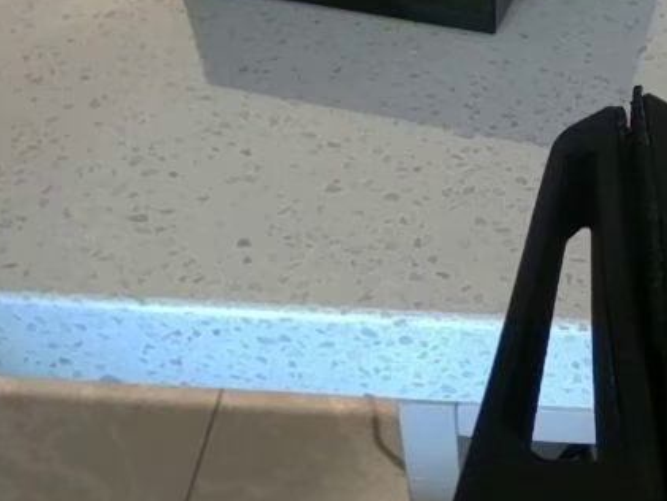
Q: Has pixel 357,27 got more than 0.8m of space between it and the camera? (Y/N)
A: N.
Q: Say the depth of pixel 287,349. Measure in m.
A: Roughly 0.285m.
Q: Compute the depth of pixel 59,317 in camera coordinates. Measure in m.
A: 0.295m, roughly.
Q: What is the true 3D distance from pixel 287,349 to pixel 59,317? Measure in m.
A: Looks like 0.062m.
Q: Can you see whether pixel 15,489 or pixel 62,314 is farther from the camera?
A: Pixel 15,489.
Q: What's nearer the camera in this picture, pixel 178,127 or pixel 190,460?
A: Closer: pixel 178,127
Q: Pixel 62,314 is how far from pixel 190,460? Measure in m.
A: My estimate is 0.978m.
